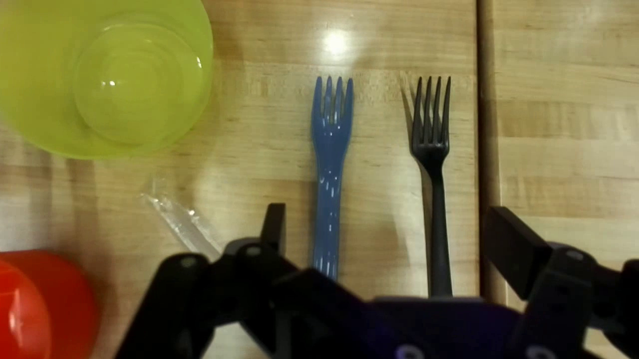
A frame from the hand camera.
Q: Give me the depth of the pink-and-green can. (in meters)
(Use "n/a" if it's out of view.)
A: n/a
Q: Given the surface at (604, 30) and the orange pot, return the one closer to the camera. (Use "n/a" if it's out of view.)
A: The orange pot.
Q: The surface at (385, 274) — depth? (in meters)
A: About 0.232 m.
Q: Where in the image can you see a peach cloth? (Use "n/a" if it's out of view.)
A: n/a
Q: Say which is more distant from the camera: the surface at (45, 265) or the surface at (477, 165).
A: The surface at (477, 165).
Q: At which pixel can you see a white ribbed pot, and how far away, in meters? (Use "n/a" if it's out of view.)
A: n/a
